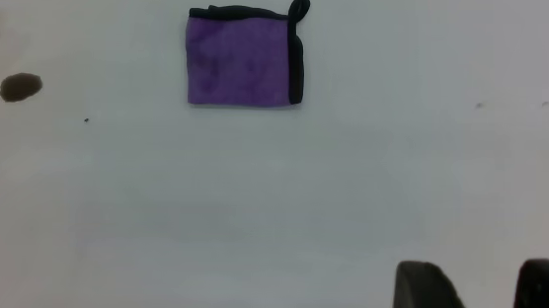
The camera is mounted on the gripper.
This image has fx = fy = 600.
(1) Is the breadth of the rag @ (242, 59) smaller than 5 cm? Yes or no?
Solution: No
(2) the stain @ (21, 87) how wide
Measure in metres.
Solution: 0.042 m
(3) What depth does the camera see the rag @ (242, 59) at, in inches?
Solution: 23.7 in
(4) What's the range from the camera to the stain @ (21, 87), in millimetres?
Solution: 604 mm
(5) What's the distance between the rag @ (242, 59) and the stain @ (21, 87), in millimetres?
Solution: 223 mm
